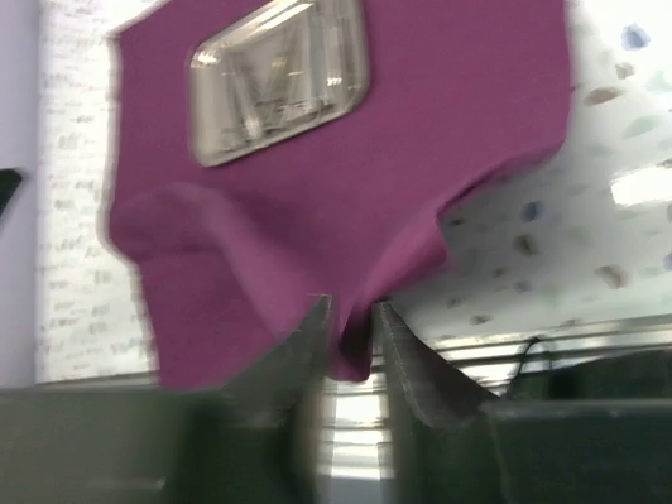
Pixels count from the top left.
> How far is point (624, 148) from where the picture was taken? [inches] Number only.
13.0
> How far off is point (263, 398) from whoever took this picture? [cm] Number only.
7.3
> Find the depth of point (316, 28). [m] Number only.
0.504
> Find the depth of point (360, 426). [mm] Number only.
441
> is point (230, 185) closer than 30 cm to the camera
No
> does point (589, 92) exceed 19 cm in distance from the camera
Yes
